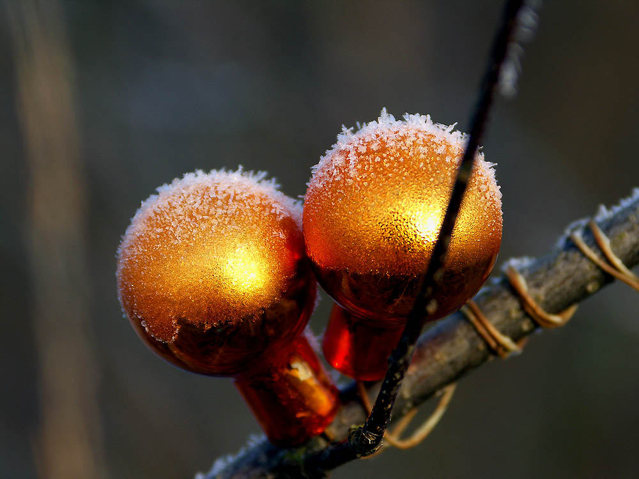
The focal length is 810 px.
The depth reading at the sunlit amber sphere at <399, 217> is 3.8 inches.
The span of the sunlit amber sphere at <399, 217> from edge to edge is 1.0 inches.
